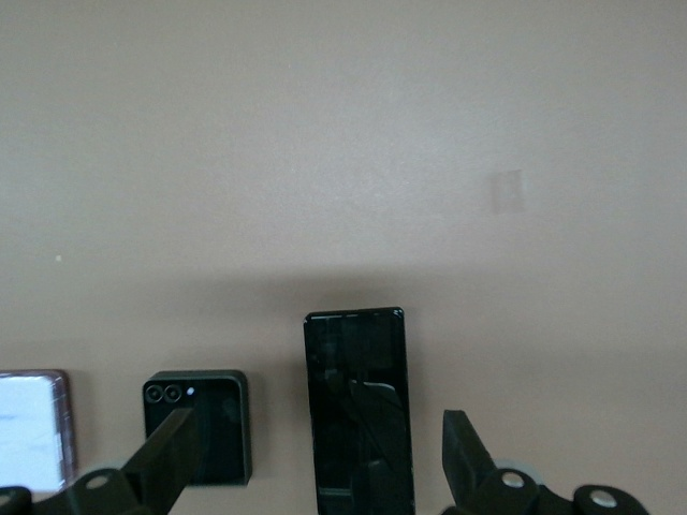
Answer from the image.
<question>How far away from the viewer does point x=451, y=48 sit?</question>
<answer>284 millimeters</answer>
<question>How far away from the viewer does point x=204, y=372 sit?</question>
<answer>300 millimeters</answer>
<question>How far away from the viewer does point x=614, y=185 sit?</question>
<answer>291 millimeters</answer>
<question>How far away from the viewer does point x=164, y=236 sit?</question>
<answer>299 millimeters</answer>
